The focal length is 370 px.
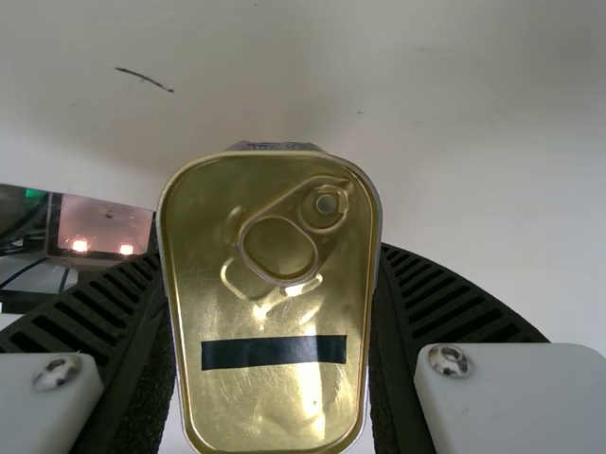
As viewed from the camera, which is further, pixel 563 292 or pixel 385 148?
pixel 563 292

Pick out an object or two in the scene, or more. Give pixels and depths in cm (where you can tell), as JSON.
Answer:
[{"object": "lit scanner", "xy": [104, 227]}, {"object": "tin", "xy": [270, 397], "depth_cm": 10.4}]

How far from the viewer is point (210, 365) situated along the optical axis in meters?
0.101

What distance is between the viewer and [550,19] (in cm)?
18.1

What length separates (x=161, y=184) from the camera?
0.163 metres

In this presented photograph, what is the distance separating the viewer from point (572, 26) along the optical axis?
18.5cm

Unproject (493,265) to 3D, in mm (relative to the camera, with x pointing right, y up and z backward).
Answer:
(116, -27, -222)

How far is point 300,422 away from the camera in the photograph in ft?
0.348

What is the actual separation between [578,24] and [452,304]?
185mm

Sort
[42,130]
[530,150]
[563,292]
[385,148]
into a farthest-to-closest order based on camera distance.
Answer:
[563,292]
[530,150]
[385,148]
[42,130]

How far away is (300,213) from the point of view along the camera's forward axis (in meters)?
0.096

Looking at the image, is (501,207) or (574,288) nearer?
(501,207)

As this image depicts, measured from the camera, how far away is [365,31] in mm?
163

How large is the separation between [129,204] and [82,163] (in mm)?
25

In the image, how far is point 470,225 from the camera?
8.22 inches

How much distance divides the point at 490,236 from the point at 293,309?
0.161 meters

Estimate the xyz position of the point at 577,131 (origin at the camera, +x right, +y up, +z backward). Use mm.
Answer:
(154, 50, -205)

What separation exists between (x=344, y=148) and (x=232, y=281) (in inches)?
4.01
